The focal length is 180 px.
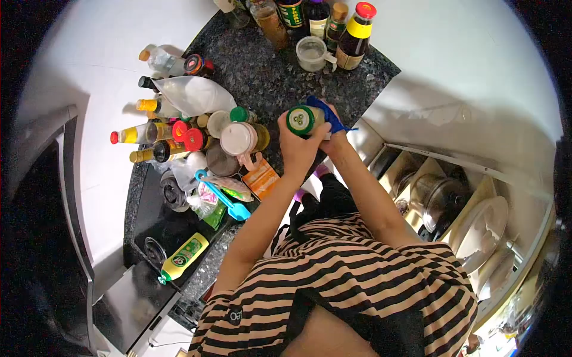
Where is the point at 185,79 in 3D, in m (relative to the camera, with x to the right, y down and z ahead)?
(-0.275, -0.275, 0.375)

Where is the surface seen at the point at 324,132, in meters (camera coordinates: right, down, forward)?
(0.076, -0.105, 0.370)

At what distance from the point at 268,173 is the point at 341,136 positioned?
0.248 meters

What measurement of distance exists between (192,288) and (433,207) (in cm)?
120.3

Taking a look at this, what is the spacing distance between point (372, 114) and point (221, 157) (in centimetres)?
113.3

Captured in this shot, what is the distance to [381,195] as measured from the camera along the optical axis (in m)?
0.368

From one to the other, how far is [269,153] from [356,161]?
260 millimetres

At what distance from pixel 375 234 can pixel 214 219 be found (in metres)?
0.512

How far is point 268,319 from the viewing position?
0.176m

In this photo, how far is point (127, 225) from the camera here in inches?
29.64

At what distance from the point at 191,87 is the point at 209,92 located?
0.187 ft

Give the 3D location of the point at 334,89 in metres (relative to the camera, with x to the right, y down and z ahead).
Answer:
(0.135, -0.264, 0.466)

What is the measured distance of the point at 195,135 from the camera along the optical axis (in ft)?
1.463

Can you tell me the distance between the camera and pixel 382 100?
3.844 feet

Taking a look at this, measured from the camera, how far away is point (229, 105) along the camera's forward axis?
0.484 meters

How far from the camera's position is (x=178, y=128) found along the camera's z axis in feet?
1.538

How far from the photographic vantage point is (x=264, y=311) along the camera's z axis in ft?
0.623

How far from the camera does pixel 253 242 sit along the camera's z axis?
31.6 centimetres
